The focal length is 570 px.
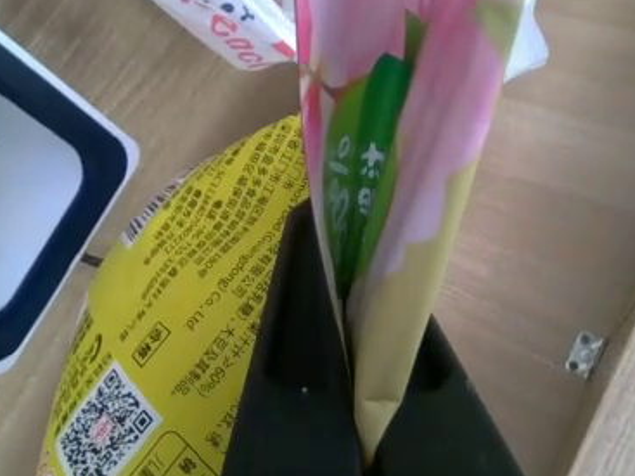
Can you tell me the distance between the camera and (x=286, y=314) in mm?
88

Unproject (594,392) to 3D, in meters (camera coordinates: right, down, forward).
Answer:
(0.138, 0.077, 0.290)

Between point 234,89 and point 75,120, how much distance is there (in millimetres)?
165

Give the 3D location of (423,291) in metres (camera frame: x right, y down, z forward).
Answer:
(0.012, 0.006, 0.066)

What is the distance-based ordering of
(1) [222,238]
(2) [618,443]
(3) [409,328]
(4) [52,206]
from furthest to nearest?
(2) [618,443] → (4) [52,206] → (1) [222,238] → (3) [409,328]

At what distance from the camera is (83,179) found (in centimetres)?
19.1

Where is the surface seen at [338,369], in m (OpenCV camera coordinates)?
(0.003, 0.018, 0.079)

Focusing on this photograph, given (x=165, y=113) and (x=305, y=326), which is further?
(x=165, y=113)

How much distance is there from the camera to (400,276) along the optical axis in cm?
6.6

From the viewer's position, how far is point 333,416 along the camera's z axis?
7.3 cm

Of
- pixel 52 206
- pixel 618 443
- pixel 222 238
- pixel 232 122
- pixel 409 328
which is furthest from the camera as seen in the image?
pixel 232 122

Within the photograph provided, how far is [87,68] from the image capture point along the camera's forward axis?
249 mm

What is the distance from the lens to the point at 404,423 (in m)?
0.074

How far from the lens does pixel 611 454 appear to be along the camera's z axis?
0.252m

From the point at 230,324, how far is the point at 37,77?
0.354 ft

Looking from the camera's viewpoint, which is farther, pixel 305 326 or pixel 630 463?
pixel 630 463

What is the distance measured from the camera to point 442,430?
0.240 ft

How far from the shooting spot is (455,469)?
0.069 meters

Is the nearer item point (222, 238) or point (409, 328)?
point (409, 328)

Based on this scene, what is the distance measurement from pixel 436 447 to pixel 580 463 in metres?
0.226

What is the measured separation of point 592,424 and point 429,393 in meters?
0.227

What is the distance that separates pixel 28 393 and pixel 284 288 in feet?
0.865
